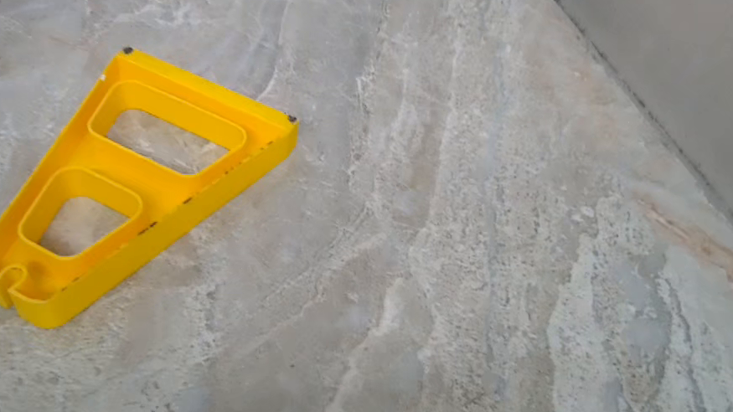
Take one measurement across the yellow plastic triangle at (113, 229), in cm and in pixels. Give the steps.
Physical size ≈ 12.3 cm
Endpoints: (44, 327), (216, 84)
Apparent size = √((216 - 44)² + (327 - 84)²) = 298 px
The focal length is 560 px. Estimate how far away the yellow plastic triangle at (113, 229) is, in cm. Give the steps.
Depth = focal length × physical size / apparent size = 560 × 12.3 / 298 = 23.1 cm
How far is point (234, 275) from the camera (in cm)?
22.3
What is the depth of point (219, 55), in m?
0.32
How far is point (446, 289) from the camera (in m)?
0.23
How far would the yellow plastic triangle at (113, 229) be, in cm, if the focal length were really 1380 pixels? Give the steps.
Depth = focal length × physical size / apparent size = 1380 × 12.3 / 298 = 57.0 cm
